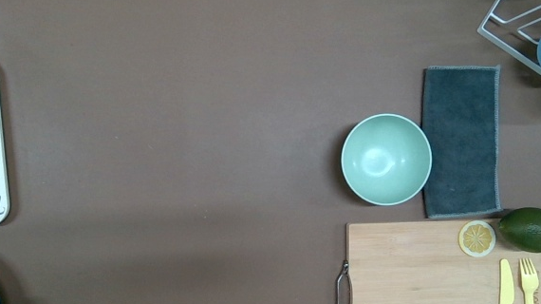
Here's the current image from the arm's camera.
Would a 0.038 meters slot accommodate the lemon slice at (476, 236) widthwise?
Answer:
Nope.
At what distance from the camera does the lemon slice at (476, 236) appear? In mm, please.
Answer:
576 millimeters, roughly.
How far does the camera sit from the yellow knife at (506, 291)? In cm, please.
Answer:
It's 58.0 centimeters away.
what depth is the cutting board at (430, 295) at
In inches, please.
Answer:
The cutting board at (430, 295) sits about 22.7 inches away.
